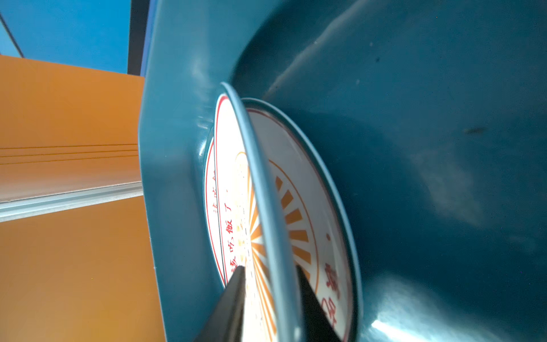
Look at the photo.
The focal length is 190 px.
**Question:** how far away is the spot at (386,120) from the camera in this shot
[A] 0.772 meters [B] 0.079 meters [C] 0.169 meters [D] 0.361 meters
**Answer:** B

**Question:** Please compute the straight-line distance between the spot at (212,191) and the spot at (475,244).
[A] 0.182 meters [B] 0.099 meters
**Answer:** A

**Question:** I need to know which is nearer the camera, the spot at (251,205) or the spot at (475,244).
[A] the spot at (475,244) [B] the spot at (251,205)
**Answer:** A

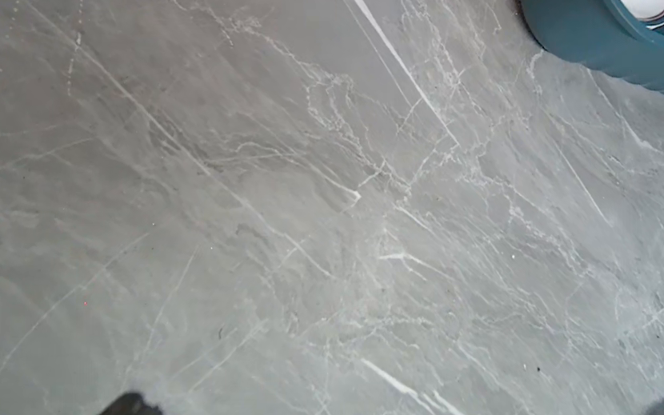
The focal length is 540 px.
**Question:** how far away is the spot at (193,348) from the camera in this shot
[A] 0.217 meters [B] 0.115 meters [C] 0.061 meters [D] 0.032 meters
**Answer:** A

**Question:** Please compute the straight-line distance between the spot at (277,72) and the spot at (295,394).
[A] 0.078 meters [B] 0.126 meters [C] 0.048 meters [D] 0.030 meters
**Answer:** B

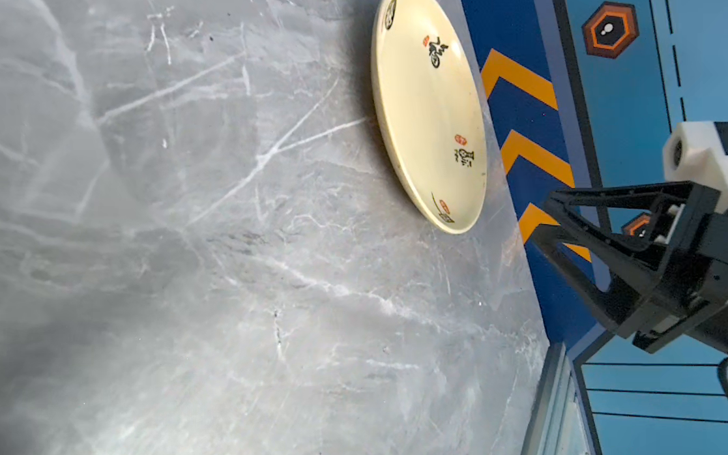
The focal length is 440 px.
**Question:** how far away is the spot at (139,311) from the camera in this shot
[A] 0.130 meters [B] 0.255 meters [C] 0.499 meters
**Answer:** A

**Question:** Please compute the straight-line distance between the spot at (401,337) and the spot at (247,231).
[A] 0.117 meters [B] 0.222 meters
**Answer:** A

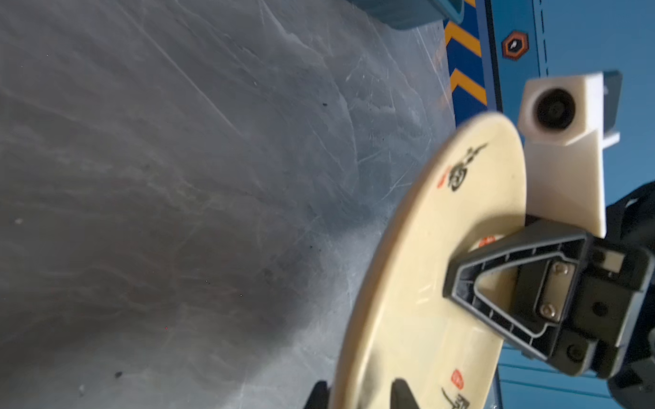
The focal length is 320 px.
**Question:** how far away is the spot at (181,277) from the camera in this shot
[A] 0.139 meters [B] 0.070 meters
**Answer:** A

**Question:** Please compute the straight-line distance between the spot at (170,113) and the spot at (366,36).
[A] 0.134 meters [B] 0.216 meters [C] 0.052 meters [D] 0.084 meters
**Answer:** B

